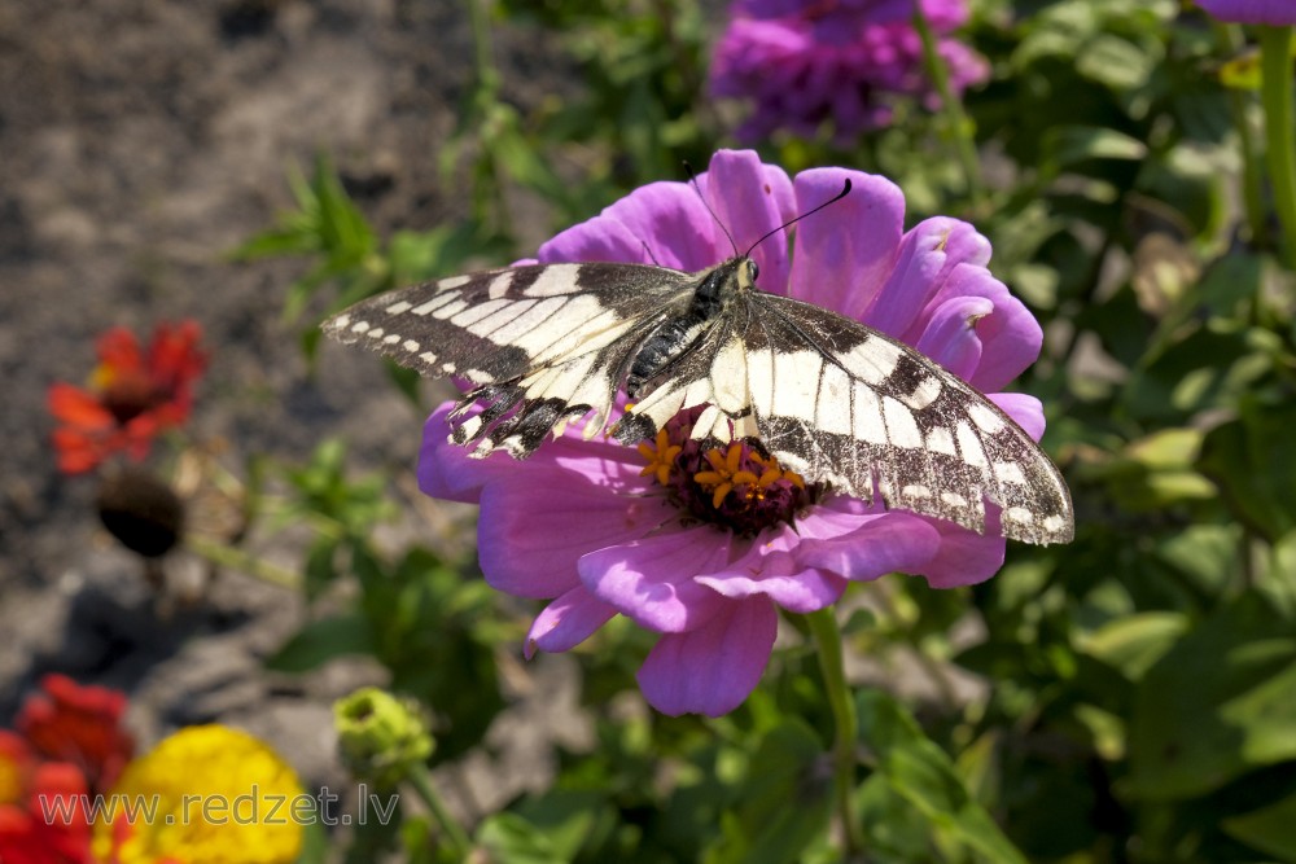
Q1. What's the distance from my viewpoint to the swallowtail butterfly @ column 727, row 369, in inches?
A1. 6.7

Q2. distance from camera to the pink petal @ column 552, row 527, in inches?
A2. 7.0

Q3. I'm wondering how far the swallowtail butterfly @ column 727, row 369 is from the pink petal @ column 552, row 527. Answer in inches.
A3. 0.9

